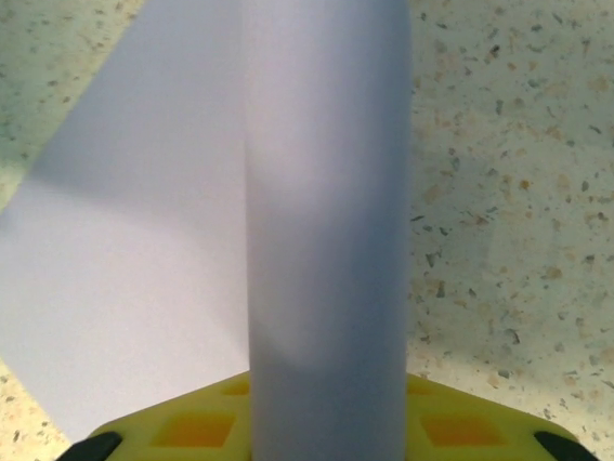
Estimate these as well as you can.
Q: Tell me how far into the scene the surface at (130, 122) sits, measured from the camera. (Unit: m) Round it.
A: 0.14m
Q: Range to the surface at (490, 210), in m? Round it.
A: 0.11m
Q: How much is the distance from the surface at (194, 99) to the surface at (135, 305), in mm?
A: 70mm
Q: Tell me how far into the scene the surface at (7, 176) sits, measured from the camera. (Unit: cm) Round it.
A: 15cm
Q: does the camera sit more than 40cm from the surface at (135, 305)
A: nope
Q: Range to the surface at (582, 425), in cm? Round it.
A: 11cm
